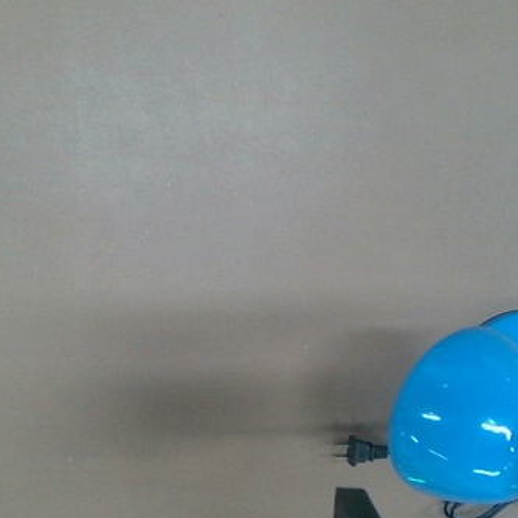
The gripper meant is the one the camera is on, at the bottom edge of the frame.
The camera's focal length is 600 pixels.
The distance from the gripper fingertips to the lamp at [487, 428] is what?
Approx. 25.3 centimeters
